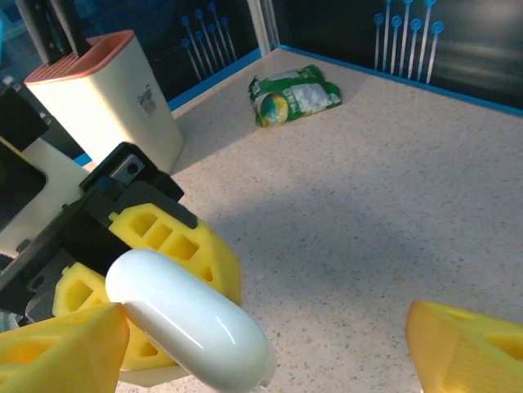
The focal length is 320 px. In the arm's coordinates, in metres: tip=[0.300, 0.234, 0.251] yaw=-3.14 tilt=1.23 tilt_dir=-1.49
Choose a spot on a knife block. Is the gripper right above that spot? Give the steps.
Knife block: at (106, 98)
Going straight down, the gripper lands at: (267, 318)
Offset right in the picture ≈ -0.230 m
Offset up in the picture ≈ 0.349 m
Picture right, in the arm's axes = (cos(yaw), sin(yaw)) = (cos(-3.14), sin(-3.14)) = (-1.000, -0.002)
Picture up, in the arm's axes = (-sin(yaw), cos(yaw)) = (0.002, -1.000)
Move = offset right × picture right + offset up × picture up = -0.230 × (-1.000, -0.002) + 0.349 × (0.002, -1.000) = (0.231, -0.349) m
New position = tip + move = (0.300, 0.234) + (0.231, -0.349) = (0.531, -0.115) m
Length of the move = √(0.231² + (-0.349)²) = 0.419 m
Lined up (within 0.02 m)? 0.419 ≥ 0.02, so no
